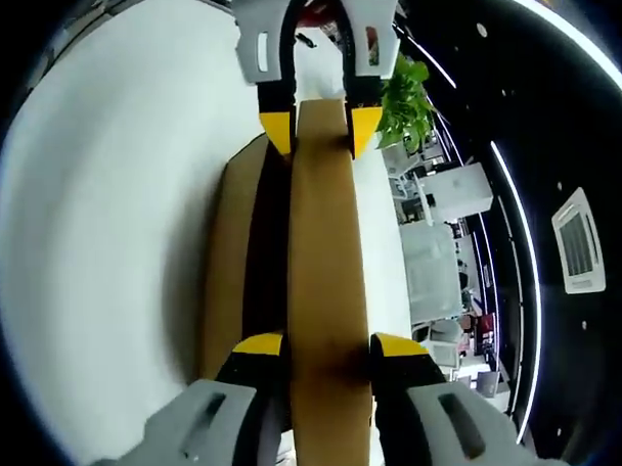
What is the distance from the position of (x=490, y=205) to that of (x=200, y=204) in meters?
5.937

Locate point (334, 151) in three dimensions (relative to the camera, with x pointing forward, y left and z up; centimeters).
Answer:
(15.1, -1.7, 6.0)

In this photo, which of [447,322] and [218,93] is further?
[447,322]

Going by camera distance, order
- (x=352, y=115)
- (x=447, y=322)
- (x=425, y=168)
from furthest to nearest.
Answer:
(x=425, y=168)
(x=447, y=322)
(x=352, y=115)

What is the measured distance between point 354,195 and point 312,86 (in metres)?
0.602

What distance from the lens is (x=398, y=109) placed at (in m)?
0.481

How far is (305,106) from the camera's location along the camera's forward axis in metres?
0.180

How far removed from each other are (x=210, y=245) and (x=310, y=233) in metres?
0.146

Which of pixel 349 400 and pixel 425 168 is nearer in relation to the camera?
pixel 349 400

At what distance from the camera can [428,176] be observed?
4.742m

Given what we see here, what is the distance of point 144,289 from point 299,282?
151mm

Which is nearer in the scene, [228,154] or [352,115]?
[352,115]

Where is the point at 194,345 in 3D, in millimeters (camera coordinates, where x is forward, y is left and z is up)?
(168, 116, -109)

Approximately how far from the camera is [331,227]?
119 mm

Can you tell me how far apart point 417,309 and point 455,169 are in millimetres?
5070

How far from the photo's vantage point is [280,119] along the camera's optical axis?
13.0cm

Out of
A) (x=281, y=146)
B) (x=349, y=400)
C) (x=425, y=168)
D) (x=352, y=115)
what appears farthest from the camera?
(x=425, y=168)

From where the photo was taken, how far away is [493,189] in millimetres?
3639

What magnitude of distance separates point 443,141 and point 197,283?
618.0cm

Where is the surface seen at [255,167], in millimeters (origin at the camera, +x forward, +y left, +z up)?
(191, 52, 62)

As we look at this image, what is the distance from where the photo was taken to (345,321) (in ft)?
0.316

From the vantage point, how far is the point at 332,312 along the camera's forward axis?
0.099 metres

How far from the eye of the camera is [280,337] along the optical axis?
0.095 metres
